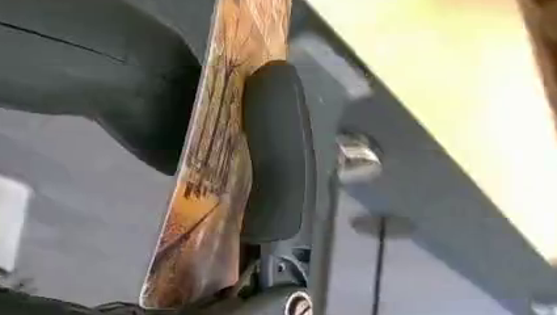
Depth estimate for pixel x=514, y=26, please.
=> about 0.286 m
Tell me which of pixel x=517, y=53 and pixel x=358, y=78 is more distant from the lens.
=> pixel x=358, y=78
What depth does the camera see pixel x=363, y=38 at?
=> about 0.306 m
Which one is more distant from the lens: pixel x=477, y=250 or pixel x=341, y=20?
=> pixel x=477, y=250
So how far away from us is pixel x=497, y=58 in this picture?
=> about 0.308 m
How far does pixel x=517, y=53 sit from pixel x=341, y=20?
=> about 0.092 m
